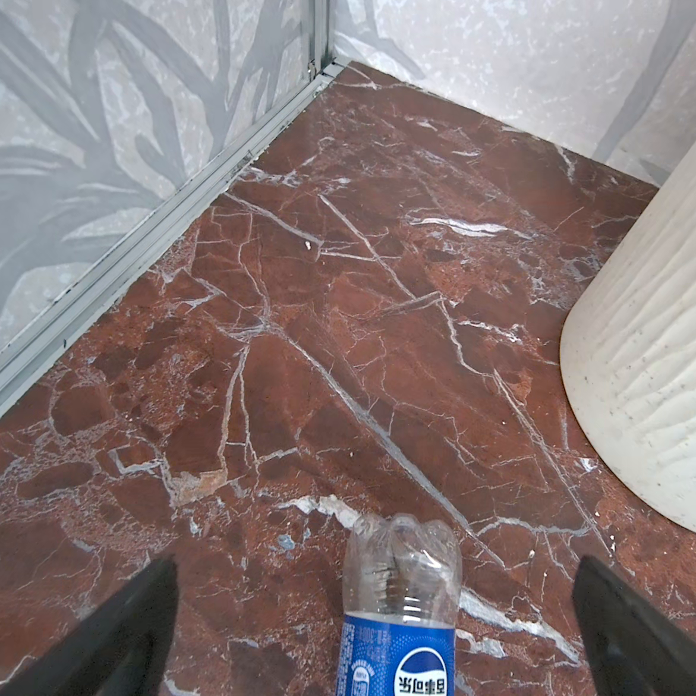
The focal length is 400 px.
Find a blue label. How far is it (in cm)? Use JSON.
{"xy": [397, 662], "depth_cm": 17.6}
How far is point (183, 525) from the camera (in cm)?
24.2
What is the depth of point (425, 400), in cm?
30.3
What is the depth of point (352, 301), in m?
0.336
